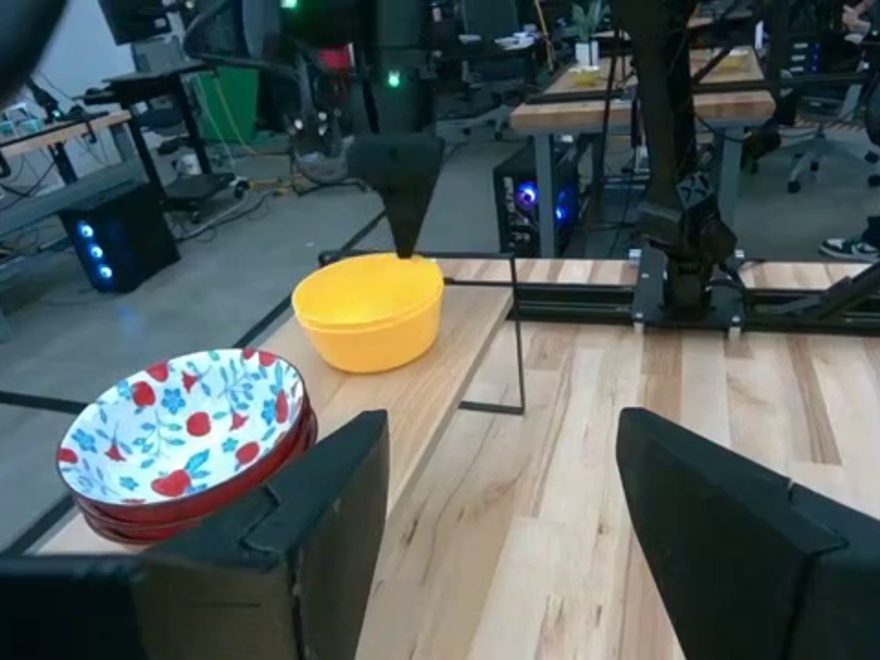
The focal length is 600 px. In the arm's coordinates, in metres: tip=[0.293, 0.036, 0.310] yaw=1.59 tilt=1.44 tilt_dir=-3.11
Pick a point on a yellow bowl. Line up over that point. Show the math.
Yellow bowl: at (367, 303)
Going straight down, the gripper lands: below the picture
Offset right in the picture ≈ -0.102 m
Offset up in the picture ≈ 0.356 m
Picture right, in the arm's axes = (cos(yaw), sin(yaw)) = (cos(1.59), sin(1.59)) = (-0.019, 1.000)
Picture up, in the arm's axes = (-sin(yaw), cos(yaw)) = (-1.000, -0.019)
Move = offset right × picture right + offset up × picture up = -0.102 × (-0.019, 1.000) + 0.356 × (-1.000, -0.019) = (-0.354, -0.109) m
Target = tip + move = (0.293, 0.036) + (-0.354, -0.109) = (-0.061, -0.073) m
Length of the move = √((-0.354)² + (-0.109)²) = 0.370 m
Lined up to begin with (within 0.02 m)? 0.370 ≥ 0.02, so no
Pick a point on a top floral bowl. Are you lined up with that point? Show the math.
Top floral bowl: at (164, 442)
Going straight down, the gripper lands: below the picture
Offset right in the picture ≈ -0.198 m
Offset up in the picture ≈ 0.183 m
Picture right, in the arm's axes = (cos(yaw), sin(yaw)) = (cos(1.59), sin(1.59)) = (-0.019, 1.000)
Picture up, in the arm's axes = (-sin(yaw), cos(yaw)) = (-1.000, -0.019)
Move = offset right × picture right + offset up × picture up = -0.198 × (-0.019, 1.000) + 0.183 × (-1.000, -0.019) = (-0.179, -0.201) m
Target = tip + move = (0.293, 0.036) + (-0.179, -0.201) = (0.114, -0.165) m
Length of the move = √((-0.179)² + (-0.201)²) = 0.269 m
Lined up (within 0.02 m)? 0.269 ≥ 0.02, so no
